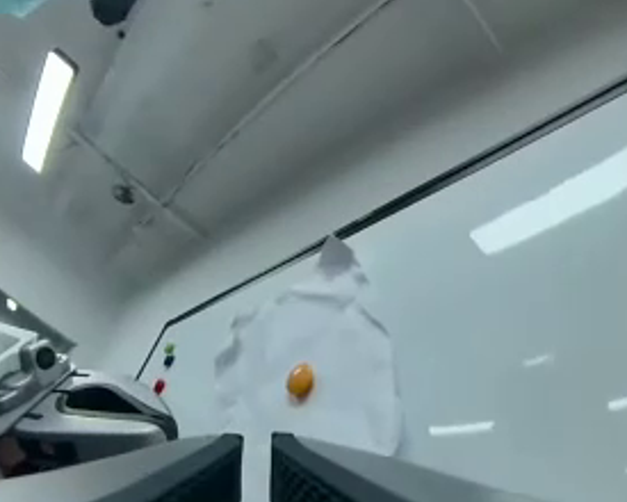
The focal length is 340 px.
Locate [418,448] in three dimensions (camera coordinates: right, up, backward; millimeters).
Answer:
(59, -105, -170)

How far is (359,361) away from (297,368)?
6.3 cm

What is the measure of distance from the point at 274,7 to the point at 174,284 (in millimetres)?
1938

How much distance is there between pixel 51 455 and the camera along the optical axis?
0.552 ft

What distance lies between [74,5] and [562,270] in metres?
2.742

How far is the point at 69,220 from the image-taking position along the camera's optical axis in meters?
3.078

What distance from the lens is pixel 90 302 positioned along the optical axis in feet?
10.129

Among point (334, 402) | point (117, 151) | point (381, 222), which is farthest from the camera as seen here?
point (117, 151)

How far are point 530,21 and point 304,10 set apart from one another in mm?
1025

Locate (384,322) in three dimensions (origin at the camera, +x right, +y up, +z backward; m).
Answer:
(0.054, -0.054, -0.258)

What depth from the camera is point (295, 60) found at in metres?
1.737

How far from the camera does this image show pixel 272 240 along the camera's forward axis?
1.691 metres

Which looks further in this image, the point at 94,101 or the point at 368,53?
the point at 94,101

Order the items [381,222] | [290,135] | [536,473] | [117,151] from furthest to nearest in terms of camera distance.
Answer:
[117,151]
[290,135]
[381,222]
[536,473]

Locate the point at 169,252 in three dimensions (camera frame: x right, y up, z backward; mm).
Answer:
(-1258, -2, -2848)

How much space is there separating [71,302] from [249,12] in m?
3.122

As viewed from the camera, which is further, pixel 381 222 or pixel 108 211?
pixel 108 211

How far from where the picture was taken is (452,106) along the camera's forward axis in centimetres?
134.4

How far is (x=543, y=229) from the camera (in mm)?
206

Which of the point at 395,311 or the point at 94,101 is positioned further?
the point at 94,101

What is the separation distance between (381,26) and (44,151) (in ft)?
7.546

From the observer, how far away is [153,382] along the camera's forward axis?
558 mm

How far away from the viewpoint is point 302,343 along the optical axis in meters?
0.314
